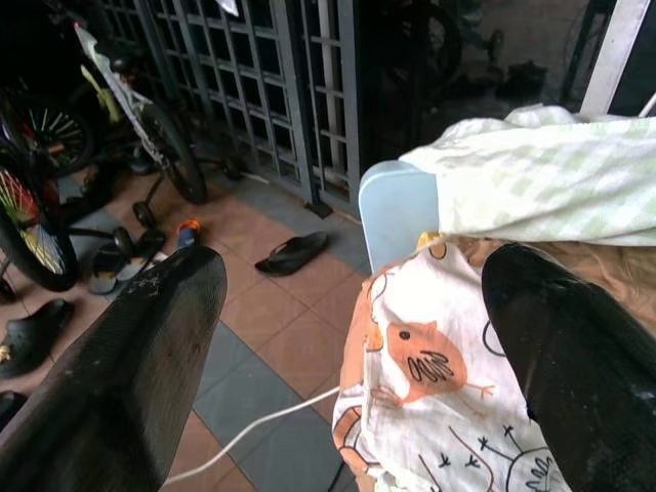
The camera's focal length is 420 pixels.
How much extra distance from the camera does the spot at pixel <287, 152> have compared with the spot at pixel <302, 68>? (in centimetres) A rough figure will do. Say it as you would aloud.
Nineteen centimetres.

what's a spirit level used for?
it's used to check whether a surface is perfectly horizontal or vertical.

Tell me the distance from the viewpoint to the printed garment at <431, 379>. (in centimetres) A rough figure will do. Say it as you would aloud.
Twenty-three centimetres.

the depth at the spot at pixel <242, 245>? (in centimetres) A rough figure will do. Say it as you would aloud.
One hundred fourteen centimetres.

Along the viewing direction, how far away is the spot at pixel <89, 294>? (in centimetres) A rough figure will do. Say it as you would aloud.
One hundred seven centimetres.

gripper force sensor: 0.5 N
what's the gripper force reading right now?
0.5 N

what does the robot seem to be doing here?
probably picking up or sorting cloth

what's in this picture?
two black gripper fingers are over a pile of cloth, including a white one with an orange bird print and a green checked one, on a tiled floor area with shoes, bikes and a metal grille nearby.

